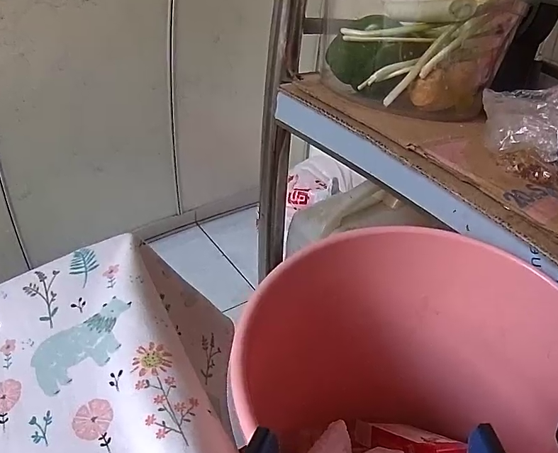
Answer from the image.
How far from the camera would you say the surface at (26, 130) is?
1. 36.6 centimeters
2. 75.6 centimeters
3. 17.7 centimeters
2
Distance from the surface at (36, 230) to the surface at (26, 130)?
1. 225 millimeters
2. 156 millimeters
1
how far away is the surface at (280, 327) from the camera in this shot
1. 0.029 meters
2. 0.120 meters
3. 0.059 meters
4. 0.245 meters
4
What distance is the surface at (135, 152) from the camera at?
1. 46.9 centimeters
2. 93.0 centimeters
2
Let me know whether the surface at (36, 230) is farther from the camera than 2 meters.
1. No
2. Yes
1
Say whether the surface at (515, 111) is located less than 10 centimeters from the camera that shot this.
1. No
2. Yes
1
